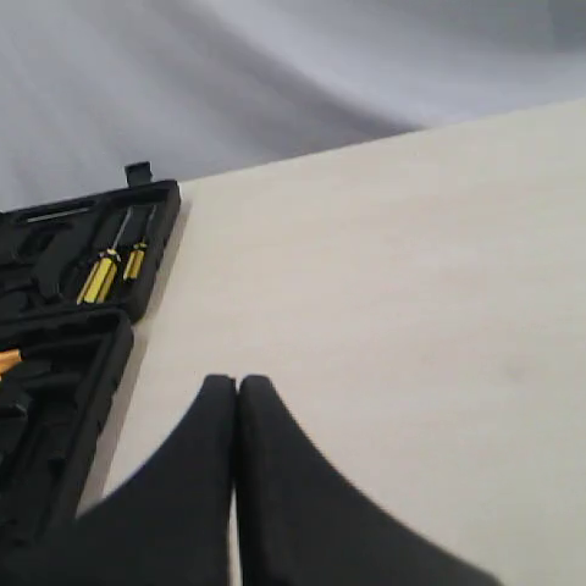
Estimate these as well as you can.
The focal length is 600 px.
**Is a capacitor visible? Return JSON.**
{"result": false}

